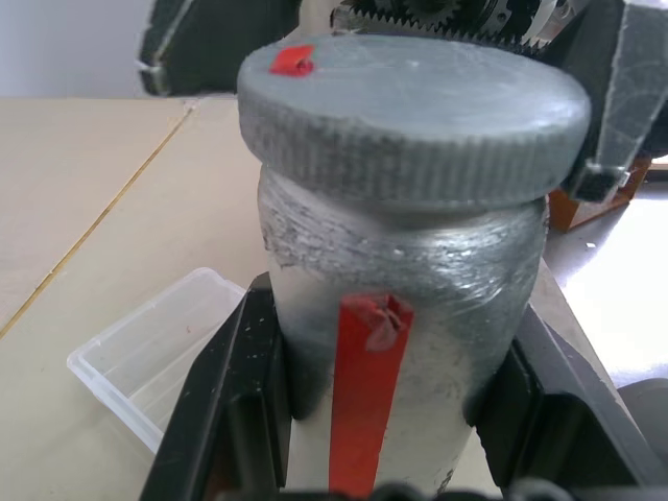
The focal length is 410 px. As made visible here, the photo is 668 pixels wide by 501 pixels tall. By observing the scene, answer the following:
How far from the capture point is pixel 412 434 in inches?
2.71

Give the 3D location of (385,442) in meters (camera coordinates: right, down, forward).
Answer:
(0.009, 0.032, 0.070)

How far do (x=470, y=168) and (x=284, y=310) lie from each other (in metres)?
0.034

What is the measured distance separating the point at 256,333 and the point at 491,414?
0.043 meters

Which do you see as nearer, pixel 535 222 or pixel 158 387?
pixel 535 222

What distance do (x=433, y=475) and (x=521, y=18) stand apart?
10.0cm

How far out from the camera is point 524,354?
6.5 centimetres

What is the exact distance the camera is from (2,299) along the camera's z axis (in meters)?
0.295

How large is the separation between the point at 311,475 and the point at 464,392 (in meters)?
0.039

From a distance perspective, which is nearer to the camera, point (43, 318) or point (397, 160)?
point (397, 160)

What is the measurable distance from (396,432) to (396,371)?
0.016 meters

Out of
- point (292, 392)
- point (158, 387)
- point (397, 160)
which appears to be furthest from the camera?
point (158, 387)

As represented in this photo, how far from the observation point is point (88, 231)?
36.3 centimetres

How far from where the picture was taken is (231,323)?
0.071 meters

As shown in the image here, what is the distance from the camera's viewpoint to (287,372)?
0.236 feet

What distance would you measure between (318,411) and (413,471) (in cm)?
2.4

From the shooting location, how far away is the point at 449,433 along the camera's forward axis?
7.2 cm

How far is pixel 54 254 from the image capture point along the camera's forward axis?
0.338 m

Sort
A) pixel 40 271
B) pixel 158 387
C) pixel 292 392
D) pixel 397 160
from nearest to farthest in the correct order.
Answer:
1. pixel 397 160
2. pixel 292 392
3. pixel 158 387
4. pixel 40 271

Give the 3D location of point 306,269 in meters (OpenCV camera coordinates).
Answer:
(-0.004, 0.002, 0.057)

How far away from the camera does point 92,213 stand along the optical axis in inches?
15.19

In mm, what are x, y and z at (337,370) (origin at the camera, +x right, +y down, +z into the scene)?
(0, 18, 61)

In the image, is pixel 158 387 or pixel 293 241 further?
pixel 158 387
